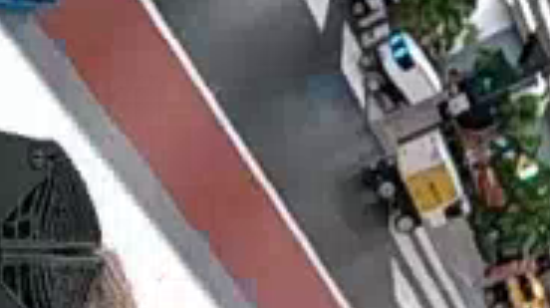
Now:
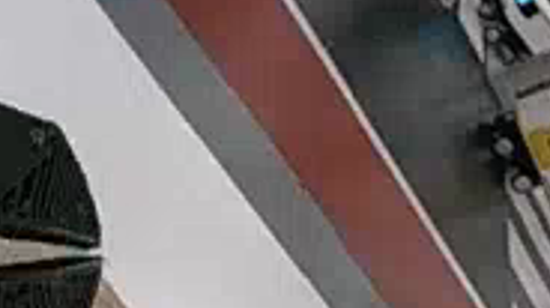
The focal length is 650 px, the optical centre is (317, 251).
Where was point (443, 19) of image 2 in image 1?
[327, 69]
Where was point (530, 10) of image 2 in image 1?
[407, 63]
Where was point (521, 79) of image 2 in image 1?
[401, 126]
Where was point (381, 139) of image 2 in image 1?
[269, 180]
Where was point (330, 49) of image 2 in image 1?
[216, 92]
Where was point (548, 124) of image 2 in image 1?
[425, 168]
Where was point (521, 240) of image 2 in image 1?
[405, 278]
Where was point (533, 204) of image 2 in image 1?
[415, 244]
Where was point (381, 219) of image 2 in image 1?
[270, 258]
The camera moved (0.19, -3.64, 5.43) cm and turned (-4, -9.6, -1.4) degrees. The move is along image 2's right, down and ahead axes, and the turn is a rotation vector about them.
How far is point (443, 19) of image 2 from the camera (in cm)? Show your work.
Same point in image 1: (327, 69)
Lens distortion: small
Without the rotation = (327, 69) rotated by (4, 9.6, 1.4) degrees = (444, 17)
Disparity in y = 17 - 19 = -2 px, too small to triangulate
Depth ≈ 564.2 cm
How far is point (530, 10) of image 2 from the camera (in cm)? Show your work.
Same point in image 1: (407, 63)
Lens distortion: small
Without the rotation = (407, 63) rotated by (4, 9.6, 1.4) degrees = (531, 8)
Disparity in y = 8 - 10 = -2 px, too small to triangulate
Depth ≈ 681.1 cm
